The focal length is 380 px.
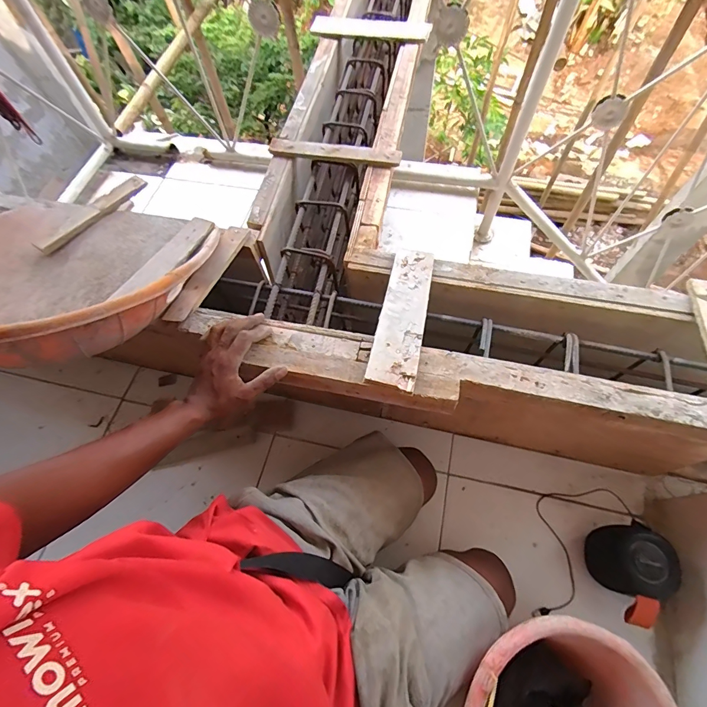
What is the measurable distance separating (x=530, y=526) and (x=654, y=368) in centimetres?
38.4

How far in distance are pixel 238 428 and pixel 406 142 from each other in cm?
228.1

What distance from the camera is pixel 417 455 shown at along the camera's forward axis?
75.0 cm

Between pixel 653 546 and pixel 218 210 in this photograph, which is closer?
pixel 653 546

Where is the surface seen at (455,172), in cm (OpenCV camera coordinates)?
(36.8, -65.4, 138.1)

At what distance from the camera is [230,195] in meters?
1.572

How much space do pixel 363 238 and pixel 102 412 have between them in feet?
2.481

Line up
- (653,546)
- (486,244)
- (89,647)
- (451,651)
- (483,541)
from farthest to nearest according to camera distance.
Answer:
(486,244), (483,541), (653,546), (451,651), (89,647)

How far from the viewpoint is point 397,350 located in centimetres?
57.4

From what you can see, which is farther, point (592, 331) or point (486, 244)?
point (486, 244)

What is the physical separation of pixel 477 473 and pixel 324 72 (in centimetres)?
105.8

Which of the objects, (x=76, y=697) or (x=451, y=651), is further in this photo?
(x=451, y=651)

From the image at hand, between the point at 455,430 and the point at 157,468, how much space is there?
25.73 inches

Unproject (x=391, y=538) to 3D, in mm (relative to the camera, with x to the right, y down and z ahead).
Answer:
(67, 324, 670)

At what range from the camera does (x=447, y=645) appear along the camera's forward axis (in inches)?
20.63

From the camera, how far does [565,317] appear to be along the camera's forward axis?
67.2cm

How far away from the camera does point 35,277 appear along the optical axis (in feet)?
2.131

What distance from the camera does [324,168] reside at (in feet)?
3.095

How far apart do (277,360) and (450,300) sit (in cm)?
33.3

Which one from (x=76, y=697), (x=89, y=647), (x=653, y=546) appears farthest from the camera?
(x=653, y=546)

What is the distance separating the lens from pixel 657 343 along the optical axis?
25.11 inches

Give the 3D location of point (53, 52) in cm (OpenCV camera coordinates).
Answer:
(-106.3, -106.7, 135.6)

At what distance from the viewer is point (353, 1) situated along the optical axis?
3.880 ft
